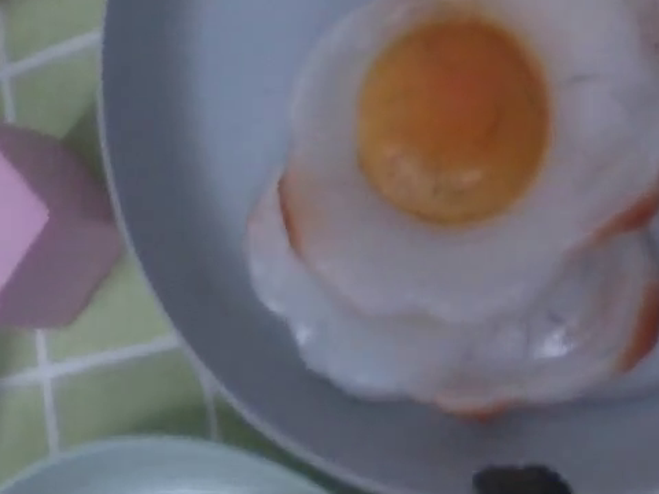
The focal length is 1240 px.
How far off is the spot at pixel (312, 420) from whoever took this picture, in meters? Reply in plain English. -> 0.260 m, roughly.
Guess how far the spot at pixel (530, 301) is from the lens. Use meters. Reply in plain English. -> 0.247 m, roughly.
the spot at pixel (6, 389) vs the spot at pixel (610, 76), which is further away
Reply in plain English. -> The farther one is the spot at pixel (6, 389).
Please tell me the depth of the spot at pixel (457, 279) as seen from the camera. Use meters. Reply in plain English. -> The spot at pixel (457, 279) sits about 0.249 m away.
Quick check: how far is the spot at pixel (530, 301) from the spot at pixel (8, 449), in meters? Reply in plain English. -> 0.145 m
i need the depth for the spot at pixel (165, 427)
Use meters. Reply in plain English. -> Estimated at 0.294 m.
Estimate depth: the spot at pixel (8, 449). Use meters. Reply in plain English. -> About 0.315 m.
